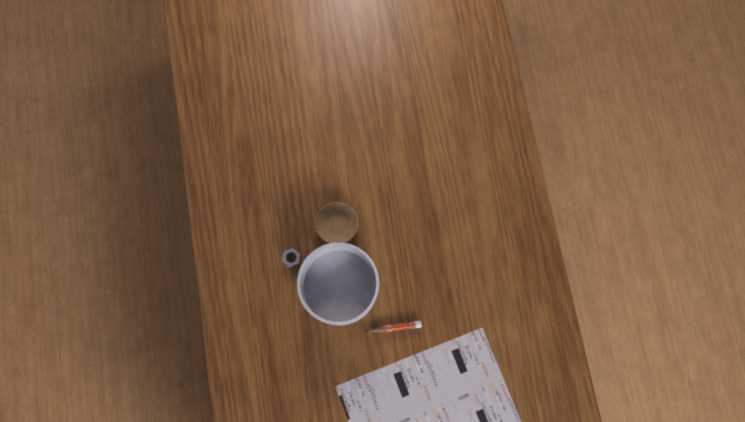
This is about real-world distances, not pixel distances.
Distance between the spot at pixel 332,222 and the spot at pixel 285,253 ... 11 cm
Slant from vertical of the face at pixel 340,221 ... 89°
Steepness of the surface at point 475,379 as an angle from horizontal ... 0°
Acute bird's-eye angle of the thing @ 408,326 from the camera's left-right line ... 7°
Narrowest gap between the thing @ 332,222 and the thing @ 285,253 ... 5 cm
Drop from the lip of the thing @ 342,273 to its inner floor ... 7 cm
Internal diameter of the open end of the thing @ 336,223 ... 8 cm
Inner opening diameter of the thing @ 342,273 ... 14 cm
